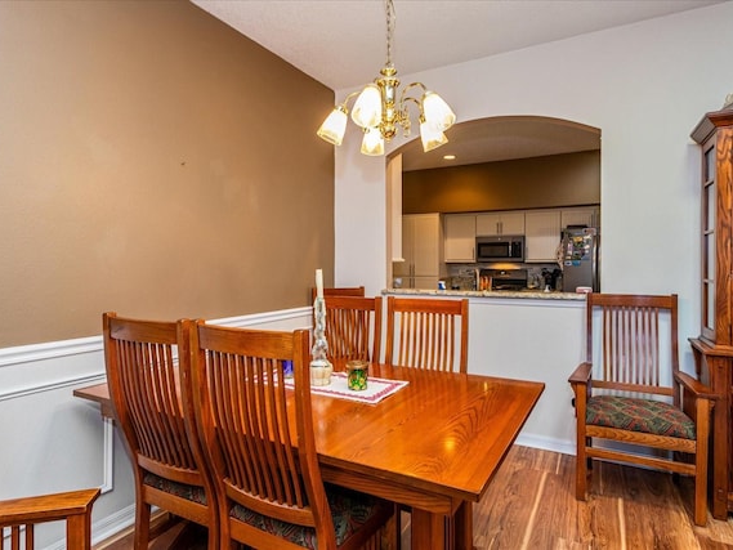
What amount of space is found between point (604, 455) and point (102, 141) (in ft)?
9.50

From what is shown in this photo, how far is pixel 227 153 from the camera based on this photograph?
271 cm

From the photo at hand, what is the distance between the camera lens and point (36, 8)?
71.5 inches

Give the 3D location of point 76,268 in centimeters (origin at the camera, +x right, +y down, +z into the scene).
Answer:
(-126, -3, 195)

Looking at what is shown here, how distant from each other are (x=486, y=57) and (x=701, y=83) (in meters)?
1.28

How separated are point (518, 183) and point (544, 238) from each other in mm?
780

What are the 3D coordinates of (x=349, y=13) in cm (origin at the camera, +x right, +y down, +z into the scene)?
(-9, -147, 253)

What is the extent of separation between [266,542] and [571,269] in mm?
4143

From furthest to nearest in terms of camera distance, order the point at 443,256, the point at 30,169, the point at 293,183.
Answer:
the point at 443,256 → the point at 293,183 → the point at 30,169

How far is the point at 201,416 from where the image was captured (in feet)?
4.39

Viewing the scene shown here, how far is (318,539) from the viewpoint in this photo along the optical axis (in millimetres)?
1244

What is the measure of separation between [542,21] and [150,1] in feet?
7.10

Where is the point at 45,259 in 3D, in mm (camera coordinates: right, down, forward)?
(-1316, -63, 1844)

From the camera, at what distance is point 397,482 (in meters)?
1.12

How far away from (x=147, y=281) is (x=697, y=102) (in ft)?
10.4

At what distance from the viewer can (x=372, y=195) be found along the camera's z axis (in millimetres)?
3618

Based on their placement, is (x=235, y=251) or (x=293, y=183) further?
(x=293, y=183)

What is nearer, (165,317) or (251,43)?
(165,317)

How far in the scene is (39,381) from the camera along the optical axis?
1831 millimetres

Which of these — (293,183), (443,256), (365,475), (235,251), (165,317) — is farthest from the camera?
(443,256)

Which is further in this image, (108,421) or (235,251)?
(235,251)

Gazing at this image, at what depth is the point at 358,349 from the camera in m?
2.54

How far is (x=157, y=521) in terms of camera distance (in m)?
2.21
